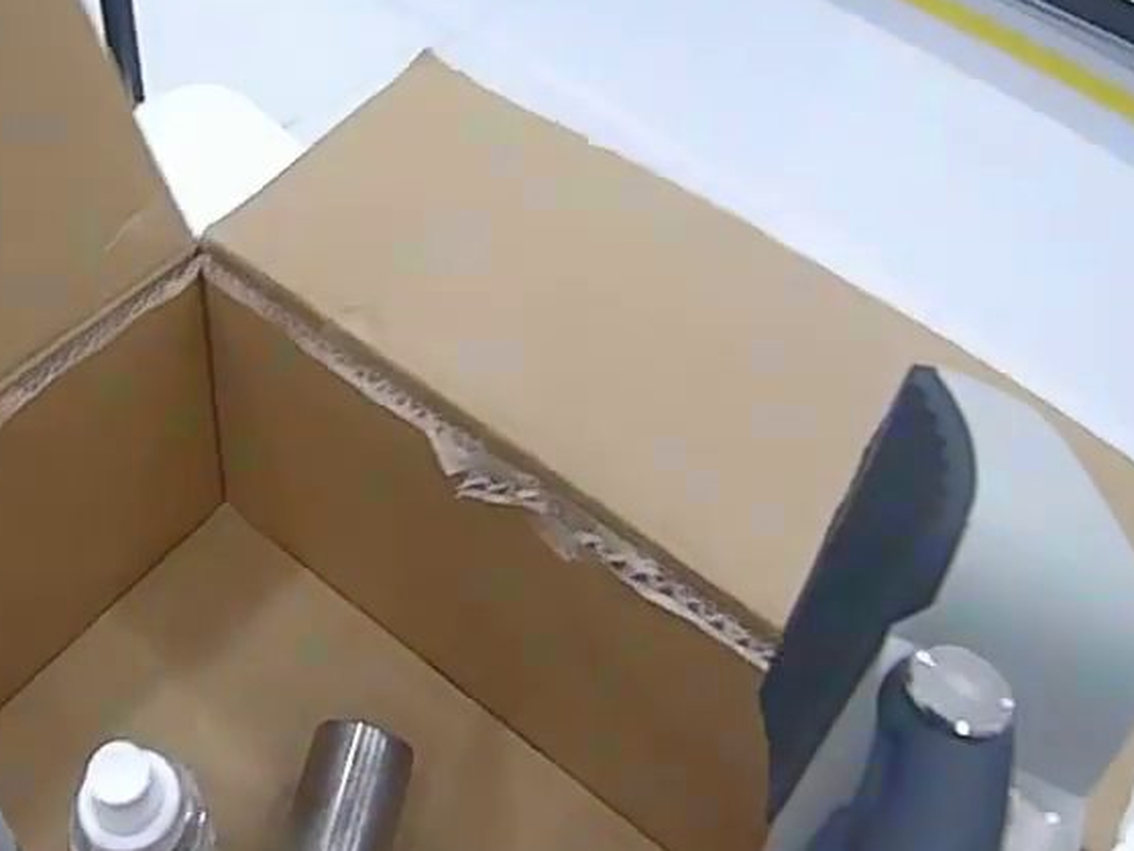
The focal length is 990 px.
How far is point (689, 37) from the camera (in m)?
1.80
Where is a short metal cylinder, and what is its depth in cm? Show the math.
Pixel: (355, 807)
Opposite edges: (294, 794), (401, 820)
Apparent span = sqrt((401 - 294)^2 + (820 - 794)^2) = 110 px
Real span ≈ 3.7 cm
Depth = focal length * real span / apparent span = 990 * 3.7 / 110 = 33.3 cm
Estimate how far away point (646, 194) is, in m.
0.34
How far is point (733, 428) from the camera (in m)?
0.29
